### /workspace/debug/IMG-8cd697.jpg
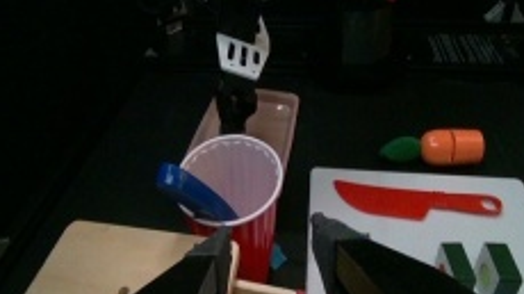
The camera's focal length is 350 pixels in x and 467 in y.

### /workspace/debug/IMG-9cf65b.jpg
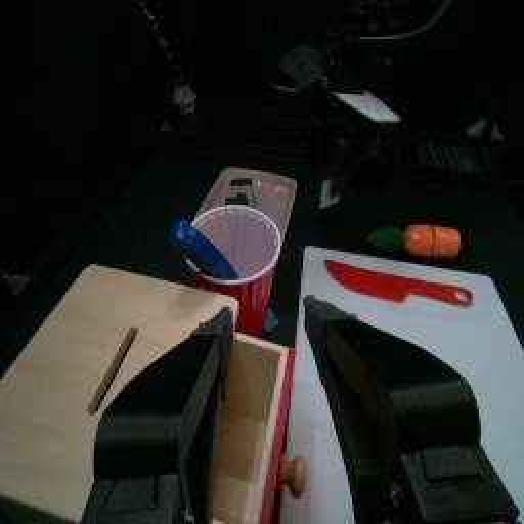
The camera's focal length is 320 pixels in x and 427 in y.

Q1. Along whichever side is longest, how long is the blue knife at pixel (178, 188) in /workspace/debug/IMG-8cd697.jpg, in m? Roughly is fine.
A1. 0.06

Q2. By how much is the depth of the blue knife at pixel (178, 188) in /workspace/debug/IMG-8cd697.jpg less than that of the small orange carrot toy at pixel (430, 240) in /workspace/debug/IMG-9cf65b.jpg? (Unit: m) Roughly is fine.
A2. 0.21

